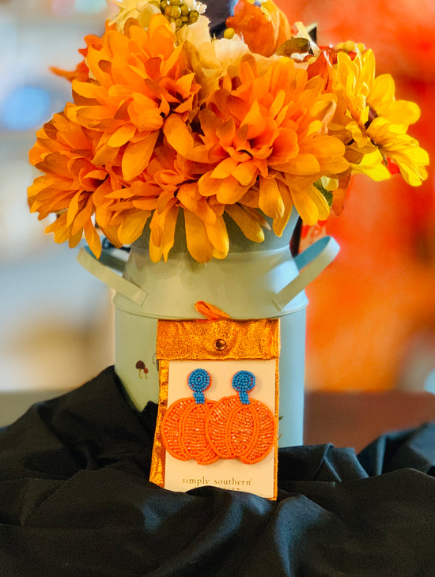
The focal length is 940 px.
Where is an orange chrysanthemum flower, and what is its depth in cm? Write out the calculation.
Position in the image: (267, 143)
Edge pixels: (251, 58), (277, 233)
Size in pixels = sqrt((277 - 251)^2 + (233 - 58)^2) = 177 px
True size: about 12.3 cm
Distance from the camera = focal length * true size / size in pixels = 940 * 12.3 / 177 = 65.3 cm
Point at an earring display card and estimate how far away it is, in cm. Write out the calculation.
Position in the image: (218, 405)
Edge pixels: (215, 486), (220, 320)
Size in pixels = sqrt((220 - 215)^2 + (486 - 320)^2) = 166 px
True size: about 12.5 cm
Distance from the camera = focal length * true size / size in pixels = 940 * 12.5 / 166 = 70.8 cm
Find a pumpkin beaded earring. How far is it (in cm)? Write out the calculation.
Position in the image: (190, 423)
Edge pixels: (185, 460), (197, 368)
Size in pixels = sqrt((197 - 185)^2 + (460 - 368)^2) = 93 px
True size: about 6.9 cm
Distance from the camera = focal length * true size / size in pixels = 940 * 6.9 / 93 = 69.7 cm
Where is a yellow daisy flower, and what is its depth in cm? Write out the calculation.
Position in the image: (376, 121)
Edge pixels: (342, 53), (412, 184)
Size in pixels = sqrt((412 - 342)^2 + (184 - 53)^2) = 149 px
True size: about 11.0 cm
Distance from the camera = focal length * true size / size in pixels = 940 * 11.0 / 149 = 69.4 cm
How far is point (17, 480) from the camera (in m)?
0.730
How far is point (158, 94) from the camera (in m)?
0.649
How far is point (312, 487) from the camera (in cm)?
71.7
